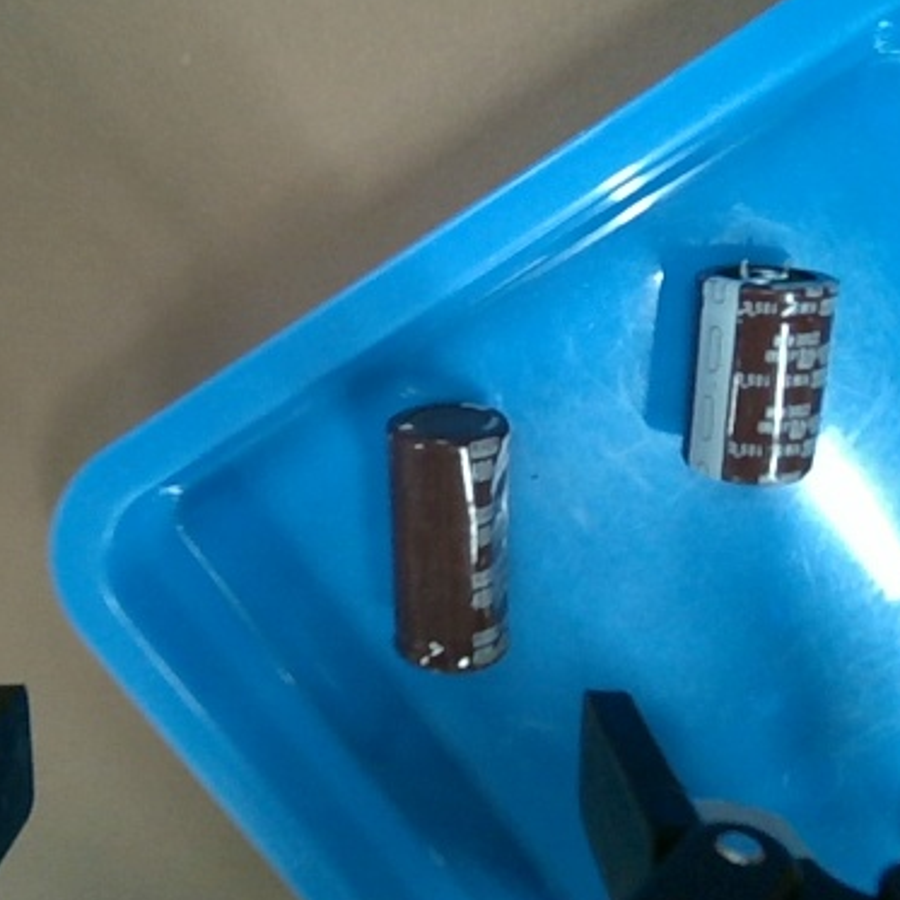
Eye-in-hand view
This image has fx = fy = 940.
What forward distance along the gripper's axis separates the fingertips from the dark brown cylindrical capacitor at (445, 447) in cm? 5.2
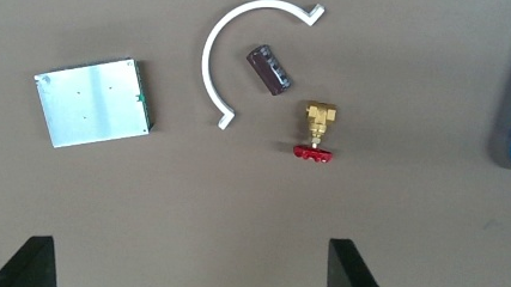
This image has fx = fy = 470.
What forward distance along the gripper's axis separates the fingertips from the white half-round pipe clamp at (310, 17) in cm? 41.4
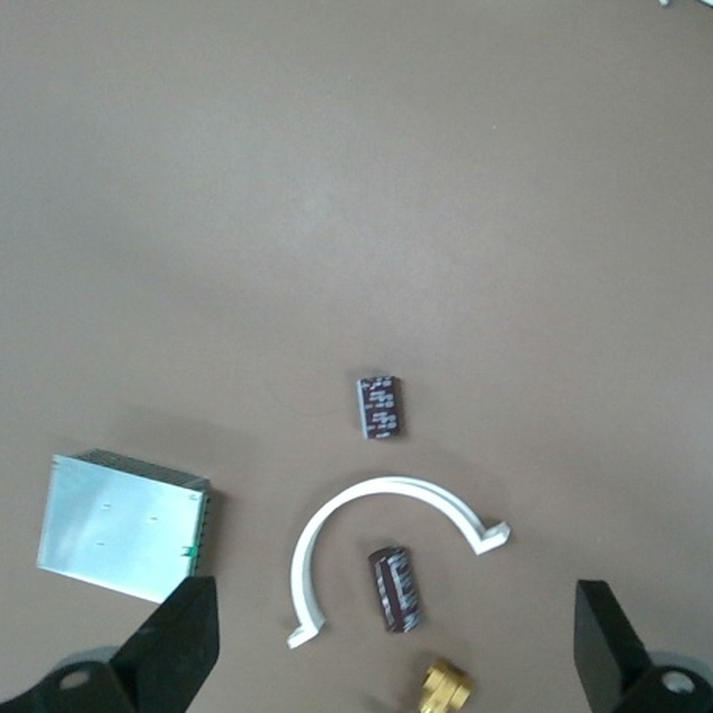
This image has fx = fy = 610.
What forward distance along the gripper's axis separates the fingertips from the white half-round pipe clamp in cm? 29.5
